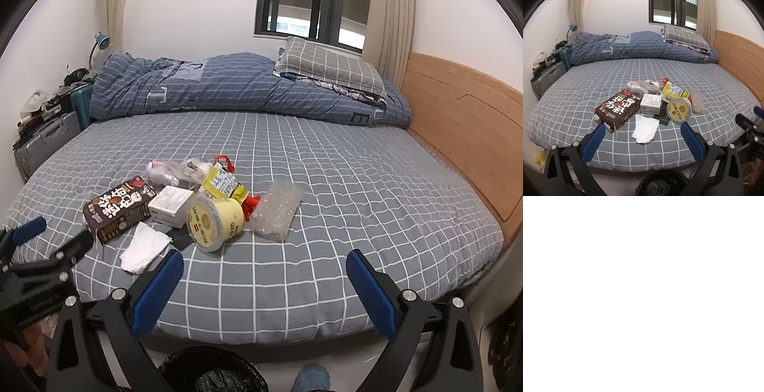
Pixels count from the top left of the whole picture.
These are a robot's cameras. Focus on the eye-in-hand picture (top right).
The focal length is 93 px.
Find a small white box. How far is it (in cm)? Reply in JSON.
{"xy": [650, 103], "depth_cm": 32.2}
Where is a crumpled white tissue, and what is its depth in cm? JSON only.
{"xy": [645, 130], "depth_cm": 26.9}
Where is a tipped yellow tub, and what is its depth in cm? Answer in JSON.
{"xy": [678, 110], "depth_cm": 28.0}
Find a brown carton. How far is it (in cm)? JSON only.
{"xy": [617, 107], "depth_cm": 28.9}
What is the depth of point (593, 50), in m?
0.806
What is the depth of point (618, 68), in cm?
71.2
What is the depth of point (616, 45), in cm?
82.3
